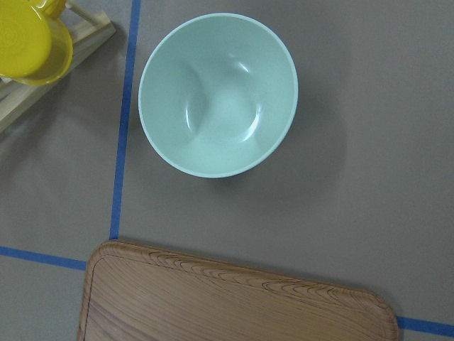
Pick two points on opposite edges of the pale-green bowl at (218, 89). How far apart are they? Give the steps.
Actual span: about 13.4 cm
Edge pixels: (138, 95), (297, 95)
Apparent span = 297 - 138 = 159 px
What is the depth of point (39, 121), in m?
0.377
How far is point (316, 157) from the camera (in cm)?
30.3
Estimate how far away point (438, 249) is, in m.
0.276
